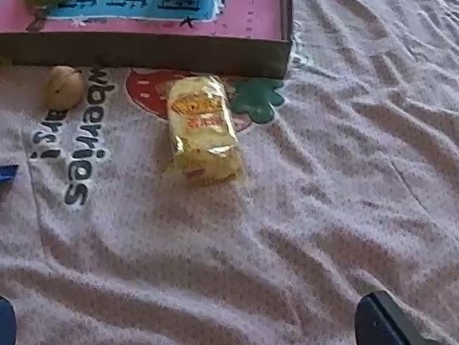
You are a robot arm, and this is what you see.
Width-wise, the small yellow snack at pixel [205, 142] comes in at 0.037m.
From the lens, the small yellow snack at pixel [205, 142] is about 0.241m away.
